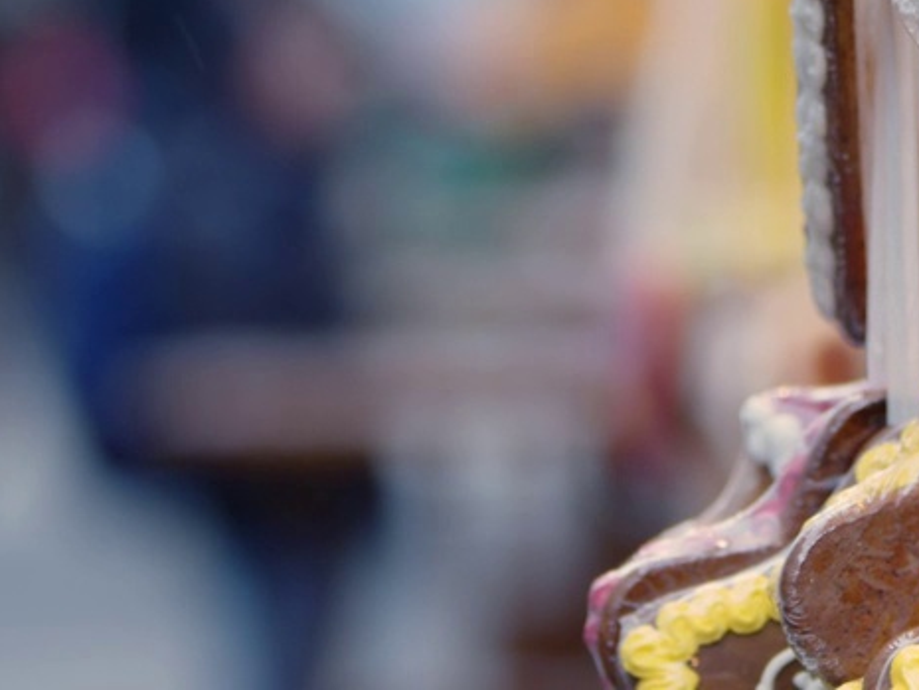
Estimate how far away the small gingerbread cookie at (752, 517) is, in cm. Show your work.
Opposite edges: (877, 385), (616, 689)
Real span ≈ 7.7 cm
Span in pixels = √((877 − 616)² + (689 − 385)²) = 401 px
Focal length ≈ 6960 px
Distance from the camera = focal length × real span ÷ span in pixels = 6960 × 7.7 ÷ 401 = 133.6 cm
